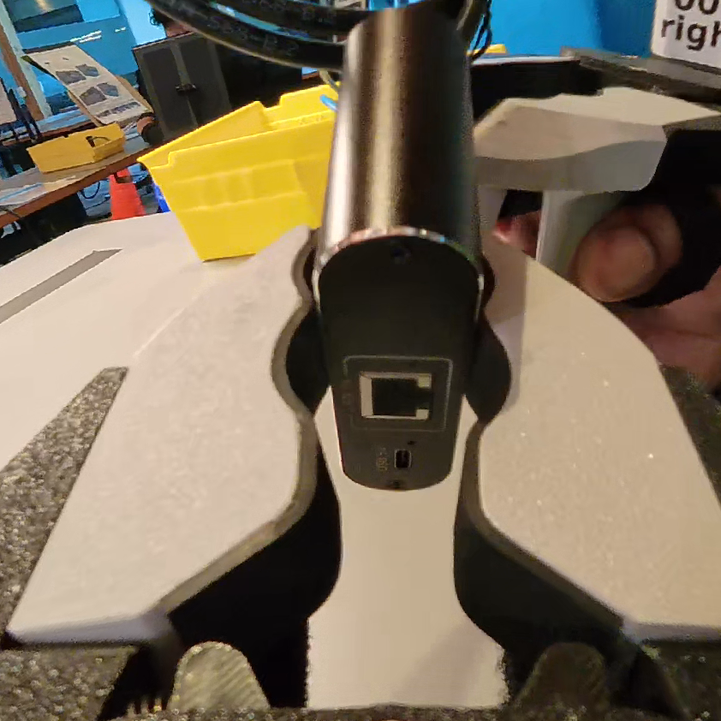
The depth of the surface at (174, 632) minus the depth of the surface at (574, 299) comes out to -3.8 centimetres.
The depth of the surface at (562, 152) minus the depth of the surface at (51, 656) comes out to 7.9 centimetres.
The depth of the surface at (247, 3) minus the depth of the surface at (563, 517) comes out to 4.5 centimetres.
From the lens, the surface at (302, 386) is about 10.6 centimetres away.
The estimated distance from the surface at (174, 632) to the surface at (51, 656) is 1.0 centimetres.
